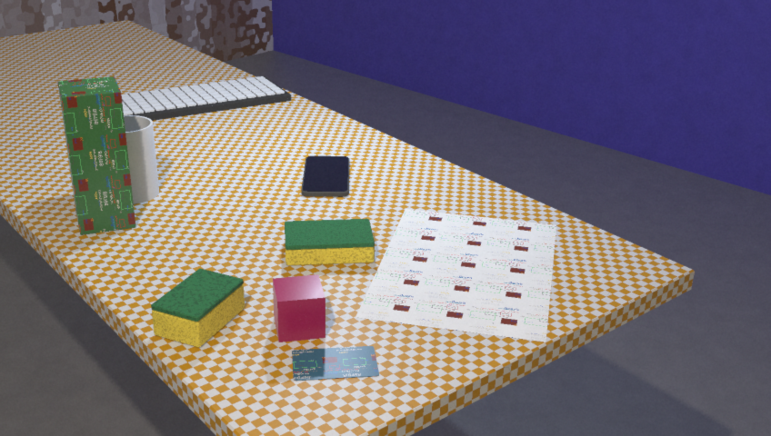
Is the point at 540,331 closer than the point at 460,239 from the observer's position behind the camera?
Yes

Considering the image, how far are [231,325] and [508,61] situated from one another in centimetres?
286.9

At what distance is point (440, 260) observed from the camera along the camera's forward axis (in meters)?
1.128

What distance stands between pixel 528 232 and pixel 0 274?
1.790m

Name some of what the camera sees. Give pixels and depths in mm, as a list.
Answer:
- box [97, 153]: 1134 mm
- keyboard [204, 98]: 1642 mm

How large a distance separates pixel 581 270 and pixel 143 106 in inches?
34.09

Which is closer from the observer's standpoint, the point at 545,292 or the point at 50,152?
the point at 545,292

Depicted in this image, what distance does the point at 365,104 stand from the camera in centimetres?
388.4

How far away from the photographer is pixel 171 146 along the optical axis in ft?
4.808

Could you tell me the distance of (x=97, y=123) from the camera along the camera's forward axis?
111.9 cm

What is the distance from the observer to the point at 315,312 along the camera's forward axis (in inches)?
37.26

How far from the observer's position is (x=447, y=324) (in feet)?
3.253

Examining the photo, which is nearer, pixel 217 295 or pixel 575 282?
pixel 217 295

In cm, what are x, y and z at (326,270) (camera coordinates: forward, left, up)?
(109.9, 7.2, -6.4)

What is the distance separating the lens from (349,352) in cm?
93.7

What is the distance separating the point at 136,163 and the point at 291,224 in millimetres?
256

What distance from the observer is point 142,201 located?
4.152 feet

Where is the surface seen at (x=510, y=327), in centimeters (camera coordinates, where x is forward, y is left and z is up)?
(98.9, -13.7, -12.0)
